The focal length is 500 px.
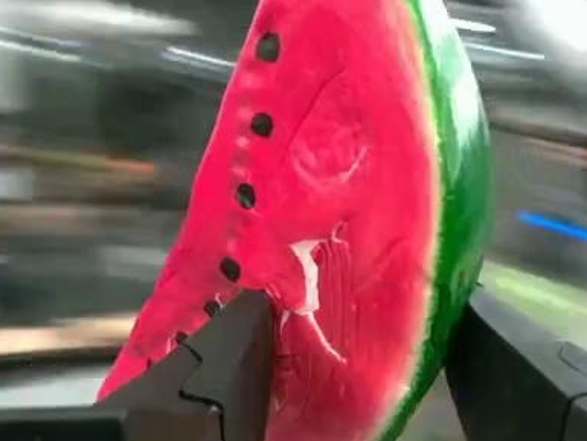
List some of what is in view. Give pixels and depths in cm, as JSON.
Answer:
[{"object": "green rind", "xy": [456, 302], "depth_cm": 8.2}, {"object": "watermelon slice", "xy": [340, 180], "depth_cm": 8.9}]

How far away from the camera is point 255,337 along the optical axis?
0.08 meters

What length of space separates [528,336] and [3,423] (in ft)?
0.23

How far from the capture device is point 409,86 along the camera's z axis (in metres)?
0.08

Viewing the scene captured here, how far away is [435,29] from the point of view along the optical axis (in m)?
0.08

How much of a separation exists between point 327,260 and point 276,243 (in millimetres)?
12

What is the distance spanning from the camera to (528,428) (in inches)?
2.60

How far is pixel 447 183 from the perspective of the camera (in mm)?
77

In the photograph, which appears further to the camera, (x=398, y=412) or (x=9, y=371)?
(x=9, y=371)

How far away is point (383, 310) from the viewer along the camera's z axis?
0.08 metres

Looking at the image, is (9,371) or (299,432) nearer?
(299,432)

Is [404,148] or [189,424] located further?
[404,148]

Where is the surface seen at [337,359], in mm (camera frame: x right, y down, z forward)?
(8, 25, 90)

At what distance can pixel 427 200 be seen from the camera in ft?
0.26

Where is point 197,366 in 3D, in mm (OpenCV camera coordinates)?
(-13, 20, 68)

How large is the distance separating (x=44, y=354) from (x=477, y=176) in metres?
0.67

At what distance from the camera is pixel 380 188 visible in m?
0.08
